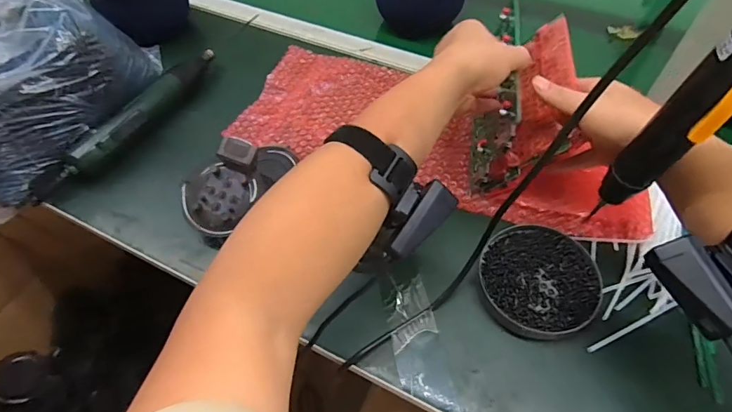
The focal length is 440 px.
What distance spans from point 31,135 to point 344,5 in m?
0.53

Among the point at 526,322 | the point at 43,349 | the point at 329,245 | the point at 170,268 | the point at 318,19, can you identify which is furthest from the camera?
the point at 43,349

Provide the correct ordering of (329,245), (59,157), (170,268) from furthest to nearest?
(59,157) > (170,268) > (329,245)

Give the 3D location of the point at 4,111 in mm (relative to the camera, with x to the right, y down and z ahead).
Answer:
(-389, -102, 473)

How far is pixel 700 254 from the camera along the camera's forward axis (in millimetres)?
305

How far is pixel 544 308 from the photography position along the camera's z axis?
16.25 inches

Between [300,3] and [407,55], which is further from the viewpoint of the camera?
[300,3]

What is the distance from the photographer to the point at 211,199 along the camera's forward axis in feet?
1.55

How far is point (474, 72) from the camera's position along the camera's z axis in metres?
0.36

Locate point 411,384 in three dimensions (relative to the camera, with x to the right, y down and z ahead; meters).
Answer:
(0.041, 0.162, 0.394)

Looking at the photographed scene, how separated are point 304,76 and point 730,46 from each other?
18.95 inches

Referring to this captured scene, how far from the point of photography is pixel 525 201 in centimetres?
48.1

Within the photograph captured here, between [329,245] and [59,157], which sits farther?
[59,157]

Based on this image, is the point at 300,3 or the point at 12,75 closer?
the point at 12,75

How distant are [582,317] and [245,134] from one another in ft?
1.44

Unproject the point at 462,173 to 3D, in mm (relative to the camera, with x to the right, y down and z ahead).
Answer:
(114, -39, 515)

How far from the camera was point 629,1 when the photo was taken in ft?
2.79

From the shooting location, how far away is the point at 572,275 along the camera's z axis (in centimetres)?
42.5

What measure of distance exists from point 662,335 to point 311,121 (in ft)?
1.47

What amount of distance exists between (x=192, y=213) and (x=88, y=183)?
186mm

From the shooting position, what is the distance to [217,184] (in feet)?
1.57

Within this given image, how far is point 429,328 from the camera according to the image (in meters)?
0.41

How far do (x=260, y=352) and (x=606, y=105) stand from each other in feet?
1.15
